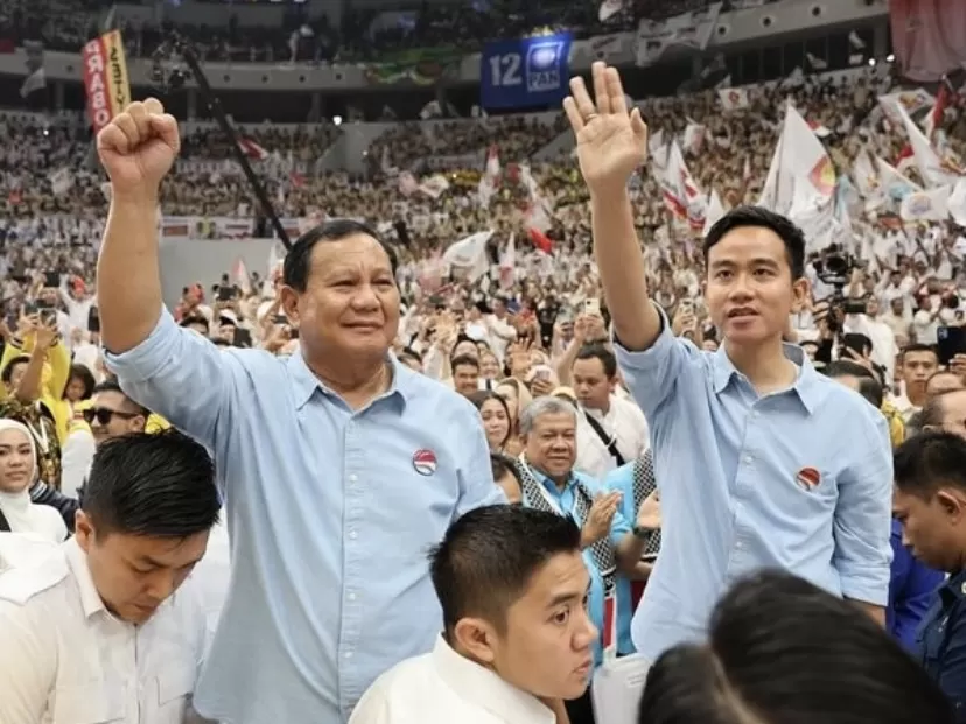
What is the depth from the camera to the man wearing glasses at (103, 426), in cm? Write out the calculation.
Opposite edges: (62, 491), (148, 410)
Actual span across the line of sight: about 38.5 cm
Span in pixels = sqrt((148 - 62)^2 + (491 - 410)^2) = 118 px
Focal length: about 1200 px
Depth = focal length * actual span / span in pixels = 1200 * 38.5 / 118 = 391.5 cm
